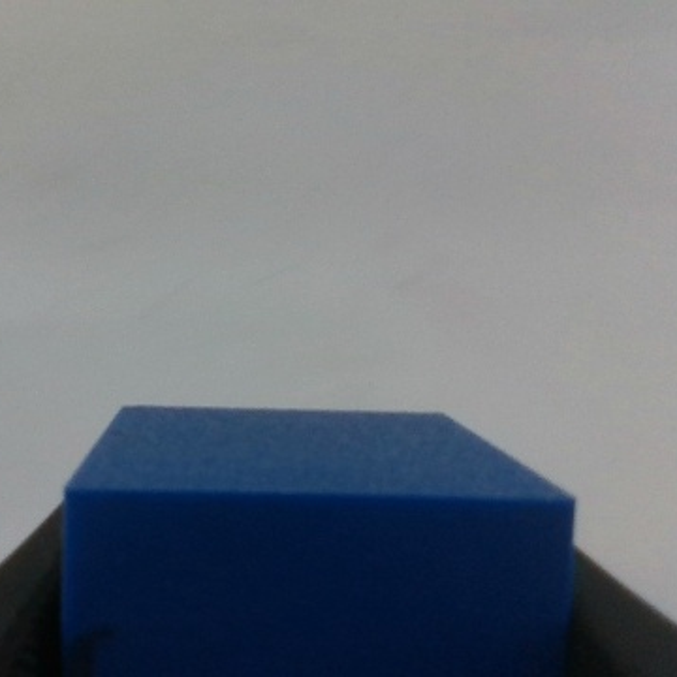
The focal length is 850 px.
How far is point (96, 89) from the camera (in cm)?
33.0
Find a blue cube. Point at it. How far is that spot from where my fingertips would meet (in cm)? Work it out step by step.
Where the fingertips would meet: at (282, 572), depth ≈ 11.9 cm
Blue cube: at (299, 544), depth ≈ 9.0 cm
Forward = object depth - fingertip depth = 9.0 - 11.9 = -2.9 cm
Right of the fingertips ≈ 0.0 cm
Down from the fingertips ≈ -1.1 cm
Total distance = √(forward² + right² + down²) = √((-2.9)² + 0.0² + (-1.1)²) = 3.1 cm
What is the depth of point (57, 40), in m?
0.331
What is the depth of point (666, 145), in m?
0.339
